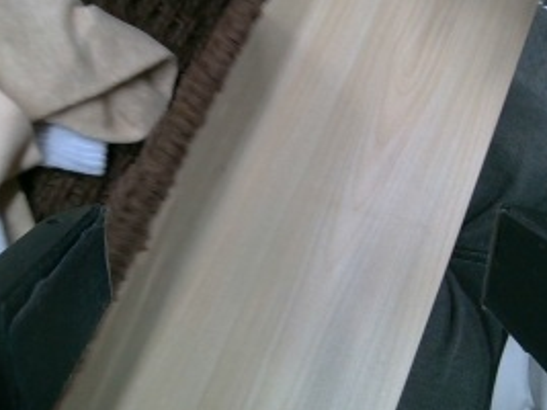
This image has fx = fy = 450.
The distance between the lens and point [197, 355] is 22.7 cm.
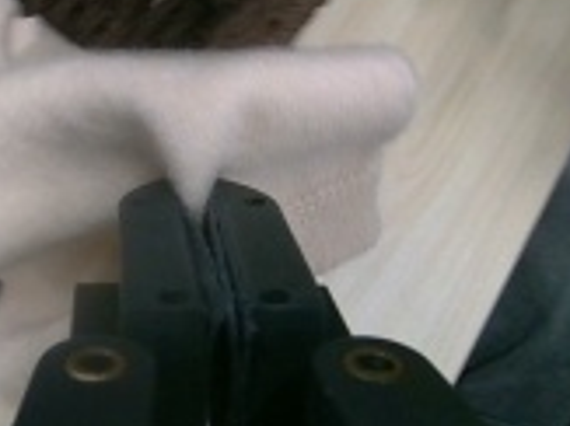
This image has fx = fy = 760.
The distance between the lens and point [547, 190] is 40.5 cm.
